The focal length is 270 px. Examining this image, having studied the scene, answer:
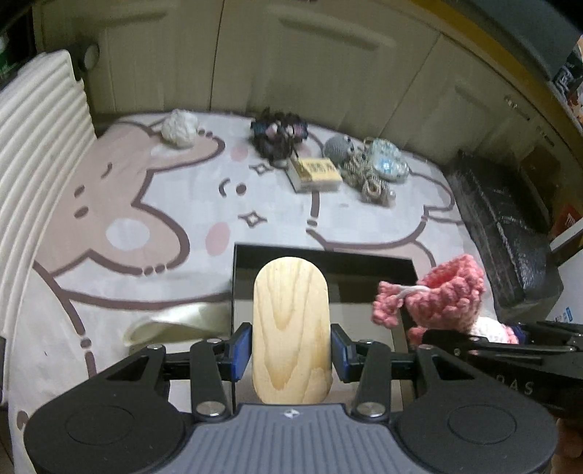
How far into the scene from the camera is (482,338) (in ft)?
0.415

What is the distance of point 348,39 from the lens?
312 millimetres

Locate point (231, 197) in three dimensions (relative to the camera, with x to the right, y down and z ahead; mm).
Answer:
(-78, -89, 345)

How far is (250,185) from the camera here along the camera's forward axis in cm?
36.4

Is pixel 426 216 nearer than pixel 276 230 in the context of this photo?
No

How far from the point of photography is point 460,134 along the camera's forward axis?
464 mm

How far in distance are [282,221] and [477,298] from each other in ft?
0.851

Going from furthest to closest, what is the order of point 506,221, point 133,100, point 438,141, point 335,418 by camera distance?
1. point 438,141
2. point 506,221
3. point 133,100
4. point 335,418

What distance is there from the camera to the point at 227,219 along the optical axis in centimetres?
32.7

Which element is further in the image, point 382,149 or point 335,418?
point 382,149

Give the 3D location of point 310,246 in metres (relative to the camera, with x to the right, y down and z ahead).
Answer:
(0.025, -0.024, 0.339)

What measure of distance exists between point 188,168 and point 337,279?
259mm

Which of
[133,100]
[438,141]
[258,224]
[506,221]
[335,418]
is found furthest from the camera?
[438,141]

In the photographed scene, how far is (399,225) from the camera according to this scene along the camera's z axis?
405mm

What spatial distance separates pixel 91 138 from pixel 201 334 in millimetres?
409

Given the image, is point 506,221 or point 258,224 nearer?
point 258,224

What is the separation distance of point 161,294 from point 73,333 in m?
0.116

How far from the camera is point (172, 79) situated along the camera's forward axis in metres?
0.356

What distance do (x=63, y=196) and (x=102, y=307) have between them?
210 millimetres

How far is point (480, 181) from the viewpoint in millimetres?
446

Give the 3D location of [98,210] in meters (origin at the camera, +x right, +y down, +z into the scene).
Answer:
(-0.256, -0.073, 0.291)

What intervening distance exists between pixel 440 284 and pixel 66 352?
0.344 meters

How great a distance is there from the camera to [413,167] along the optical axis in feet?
1.646
